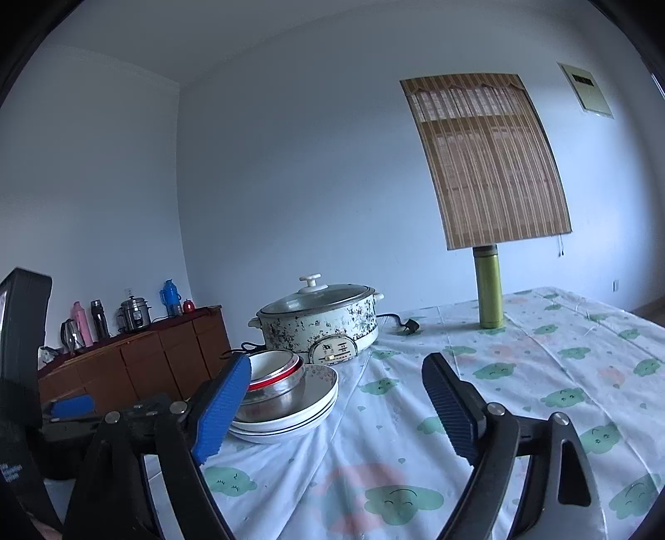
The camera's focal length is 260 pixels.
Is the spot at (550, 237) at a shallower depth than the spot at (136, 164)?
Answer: yes
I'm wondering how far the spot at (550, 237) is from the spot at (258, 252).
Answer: approx. 8 feet
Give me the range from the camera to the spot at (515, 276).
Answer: approx. 5 feet
